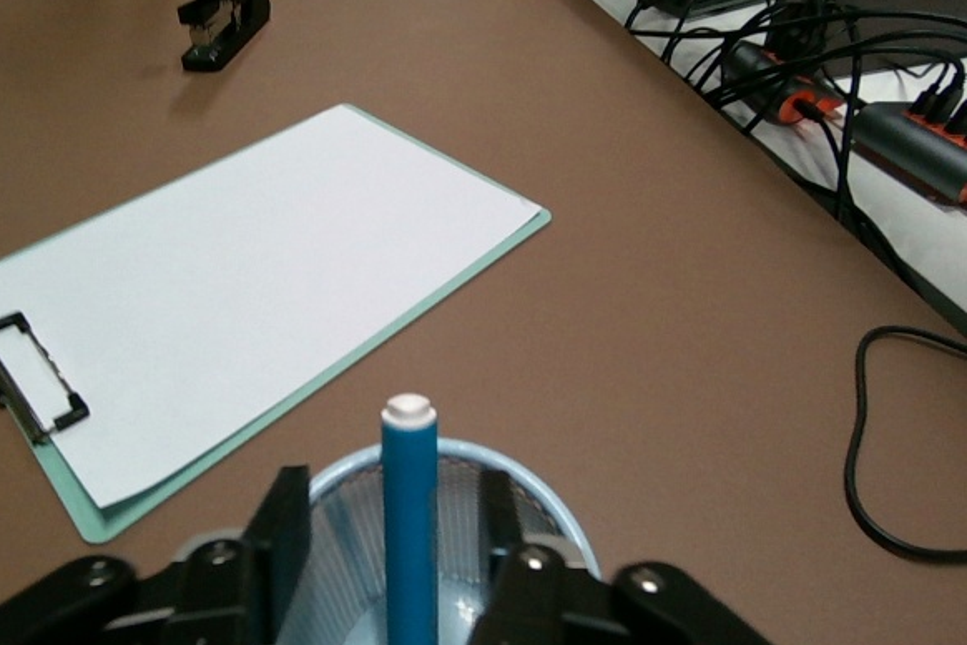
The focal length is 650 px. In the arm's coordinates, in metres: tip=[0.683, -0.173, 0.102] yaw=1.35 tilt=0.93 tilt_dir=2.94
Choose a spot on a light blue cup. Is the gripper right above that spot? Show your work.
Light blue cup: pixel (338, 617)
Where the gripper would land: (399, 519)
Offset right in the image ≈ -0.023 m
Offset up in the image ≈ -0.008 m
Image right, in the arm's axes = (cos(yaw), sin(yaw)) = (cos(1.35), sin(1.35)) = (0.219, 0.976)
Image up, in the arm's axes = (-sin(yaw), cos(yaw)) = (-0.976, 0.219)
Move = offset right · image right + offset up · image up = -0.023 · (0.219, 0.976) + (-0.008) · (-0.976, 0.219) = (0.003, -0.024) m
Goal = tip + move = (0.683, -0.173) + (0.003, -0.024) = (0.686, -0.197) m
Length of the move = √(0.003² + (-0.024)²) = 0.024 m
Lined up (within 0.02 m)? 0.024 ≥ 0.02, so no
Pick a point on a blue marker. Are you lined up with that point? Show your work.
Blue marker: pixel (411, 452)
Where the gripper would land: (399, 519)
Offset right in the image ≈ 0.004 m
Offset up in the image ≈ 0.011 m
Image right, in the arm's axes = (cos(yaw), sin(yaw)) = (cos(1.35), sin(1.35)) = (0.219, 0.976)
Image up, in the arm's axes = (-sin(yaw), cos(yaw)) = (-0.976, 0.219)
Move = offset right · image right + offset up · image up = 0.004 · (0.219, 0.976) + 0.011 · (-0.976, 0.219) = (-0.010, 0.006) m
Goal = tip + move = (0.683, -0.173) + (-0.010, 0.006) = (0.673, -0.167) m
Length of the move = √((-0.010)² + 0.006²) = 0.012 m
Lined up (within 0.02 m)? 0.012 < 0.02, so yes
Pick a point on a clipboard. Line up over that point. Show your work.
Clipboard: pixel (266, 210)
Where the gripper would land: (399, 519)
Offset right in the image ≈ -0.105 m
Offset up in the image ≈ 0.266 m
Image right, in the arm's axes = (cos(yaw), sin(yaw)) = (cos(1.35), sin(1.35)) = (0.219, 0.976)
Image up, in the arm's axes = (-sin(yaw), cos(yaw)) = (-0.976, 0.219)
Move = offset right · image right + offset up · image up = -0.105 · (0.219, 0.976) + 0.266 · (-0.976, 0.219) = (-0.283, -0.044) m
Goal = tip + move = (0.683, -0.173) + (-0.283, -0.044) = (0.400, -0.217) m
Length of the move = √((-0.283)² + (-0.044)²) = 0.286 m
Already lined up (within 0.02 m)? 0.286 ≥ 0.02, so no
